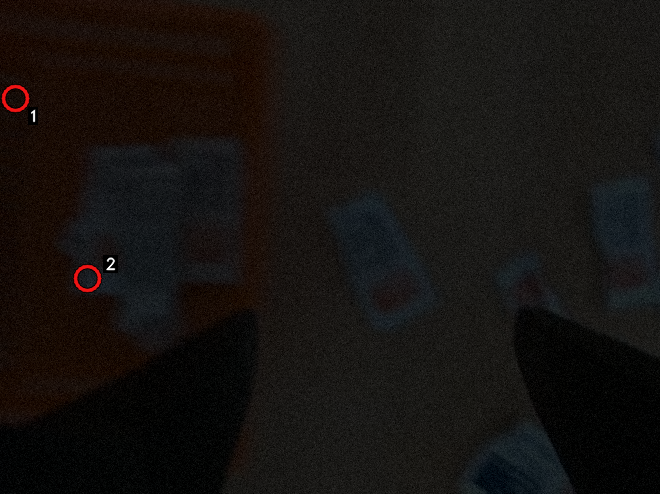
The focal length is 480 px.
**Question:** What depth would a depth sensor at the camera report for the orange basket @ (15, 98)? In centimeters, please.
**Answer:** 18.9 cm.

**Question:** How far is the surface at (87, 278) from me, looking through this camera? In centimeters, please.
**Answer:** 18.8 cm.

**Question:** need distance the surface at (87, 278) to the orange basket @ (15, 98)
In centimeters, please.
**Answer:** 7.8 cm.

